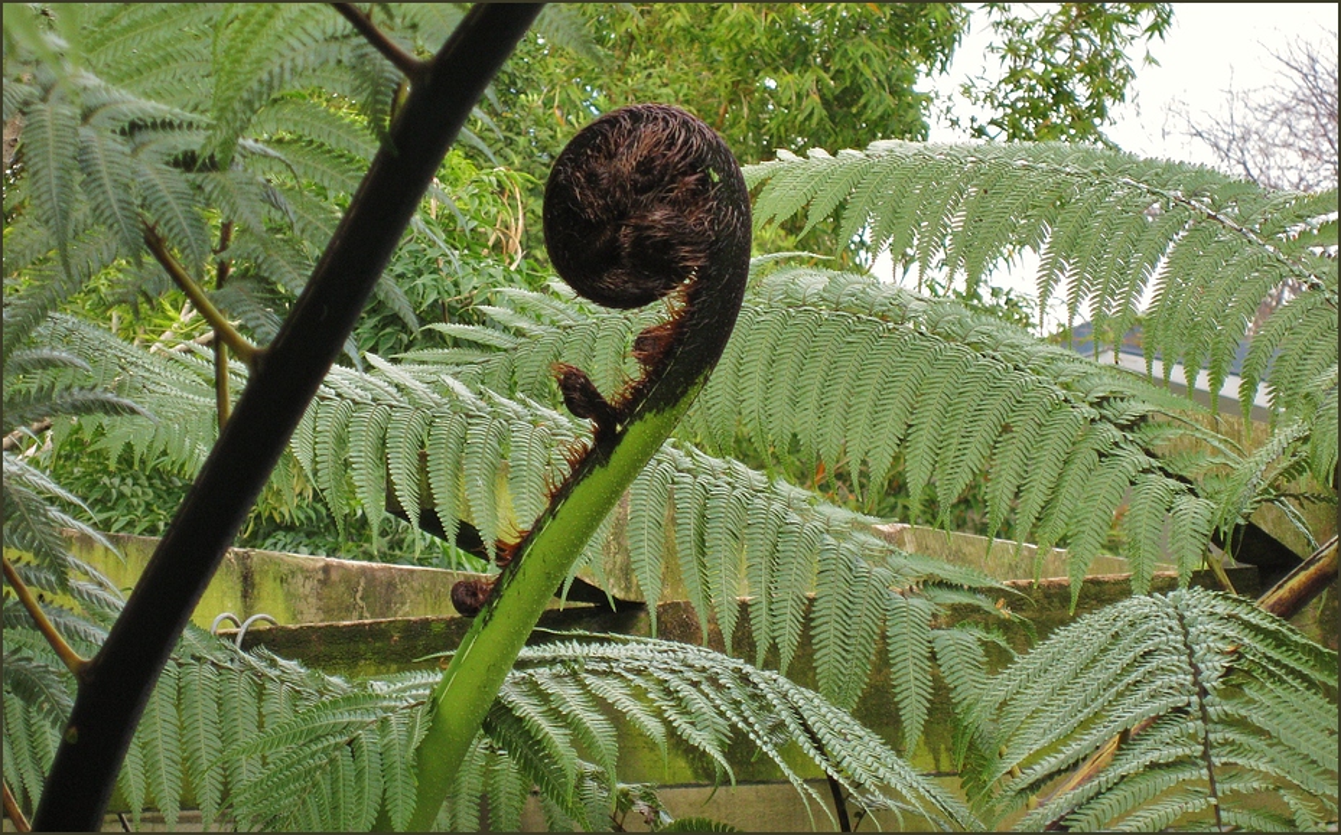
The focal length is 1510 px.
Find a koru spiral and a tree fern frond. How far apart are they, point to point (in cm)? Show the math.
Koru spiral: pixel (640, 255), depth ≈ 99.2 cm
Tree fern frond: pixel (898, 403), depth ≈ 146.1 cm
Offset in the image plane ≈ 25.7 cm
Depth offset = 146.1 − 99.2 = 46.9 cm
Straight-line distance = √(offset in the image plane² + depth offset²) = √(25.7² + 46.9²) = 53.5 cm
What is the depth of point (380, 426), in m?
1.388
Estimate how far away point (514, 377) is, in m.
1.621
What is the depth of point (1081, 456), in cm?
139.7
